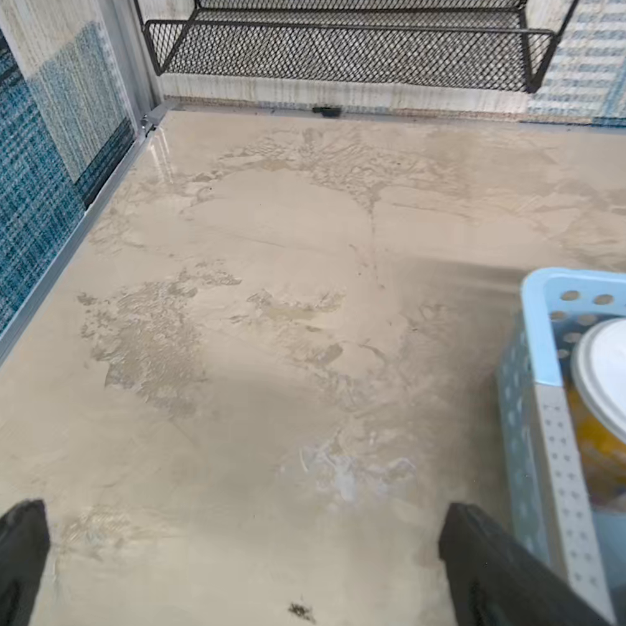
Prompt: How far does the arm still need to advance before the fingertips are even with the light-blue perforated basket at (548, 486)? I need it in inches.
Response: 1.8 in.

Prompt: Left or right: where is the light-blue perforated basket relative to the jaws?
Response: Right.

